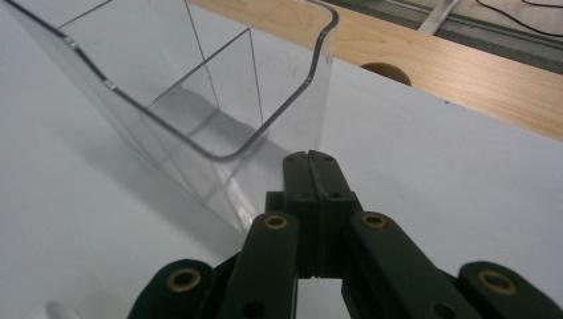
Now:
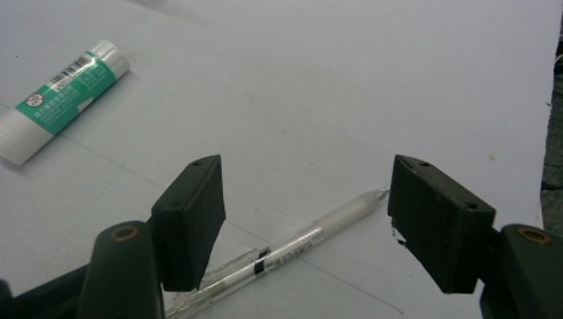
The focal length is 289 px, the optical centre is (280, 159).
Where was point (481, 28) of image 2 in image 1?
out of view
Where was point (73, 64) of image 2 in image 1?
out of view
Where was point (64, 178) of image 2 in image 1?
out of view
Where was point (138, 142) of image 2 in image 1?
out of view
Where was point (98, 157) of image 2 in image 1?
out of view
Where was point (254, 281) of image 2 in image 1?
out of view
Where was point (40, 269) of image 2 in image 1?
out of view
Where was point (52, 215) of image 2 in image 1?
out of view
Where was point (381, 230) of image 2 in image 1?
out of view
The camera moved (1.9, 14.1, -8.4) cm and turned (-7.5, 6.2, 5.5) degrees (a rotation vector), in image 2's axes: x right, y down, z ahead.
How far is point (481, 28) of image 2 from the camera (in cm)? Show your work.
In image 1: out of view, so can't triangulate
Depth ≈ 24.2 cm
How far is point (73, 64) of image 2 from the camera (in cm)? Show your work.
In image 1: out of view, so can't triangulate
Depth ≈ 18.9 cm
